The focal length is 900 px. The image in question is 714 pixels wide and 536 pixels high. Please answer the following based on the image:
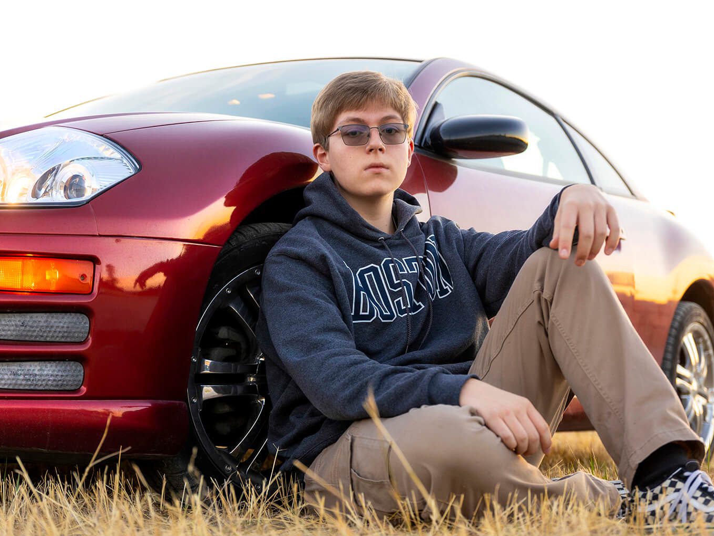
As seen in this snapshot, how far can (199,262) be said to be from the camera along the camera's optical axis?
6.71ft

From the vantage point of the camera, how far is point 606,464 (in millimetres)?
3565

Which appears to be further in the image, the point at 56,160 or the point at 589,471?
the point at 589,471

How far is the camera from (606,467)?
9.85 ft

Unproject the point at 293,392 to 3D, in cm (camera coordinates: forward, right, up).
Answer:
(211, -15, -29)

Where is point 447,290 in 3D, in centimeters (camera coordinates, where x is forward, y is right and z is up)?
(235, 24, -6)

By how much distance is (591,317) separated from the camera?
205cm

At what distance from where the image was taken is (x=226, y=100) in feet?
9.81

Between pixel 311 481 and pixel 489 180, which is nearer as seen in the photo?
pixel 311 481

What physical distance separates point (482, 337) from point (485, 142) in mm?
677

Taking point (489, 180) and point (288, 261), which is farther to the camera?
point (489, 180)

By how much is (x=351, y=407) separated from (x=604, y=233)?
28.3 inches

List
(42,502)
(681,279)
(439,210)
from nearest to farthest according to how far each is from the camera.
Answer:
1. (42,502)
2. (439,210)
3. (681,279)

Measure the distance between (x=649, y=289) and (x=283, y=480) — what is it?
2.06 metres

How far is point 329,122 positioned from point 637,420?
106 centimetres

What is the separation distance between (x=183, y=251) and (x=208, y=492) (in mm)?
559

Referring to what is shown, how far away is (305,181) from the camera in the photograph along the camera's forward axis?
2.36 m

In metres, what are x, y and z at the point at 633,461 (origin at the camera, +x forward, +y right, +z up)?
(1.88, 0.58, -0.41)

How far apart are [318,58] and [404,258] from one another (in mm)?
1275

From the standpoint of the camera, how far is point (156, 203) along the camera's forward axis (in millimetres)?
1995

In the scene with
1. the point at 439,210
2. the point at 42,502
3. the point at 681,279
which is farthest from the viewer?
the point at 681,279

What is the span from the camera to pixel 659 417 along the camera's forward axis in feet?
6.22

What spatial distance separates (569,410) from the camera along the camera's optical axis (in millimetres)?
3078
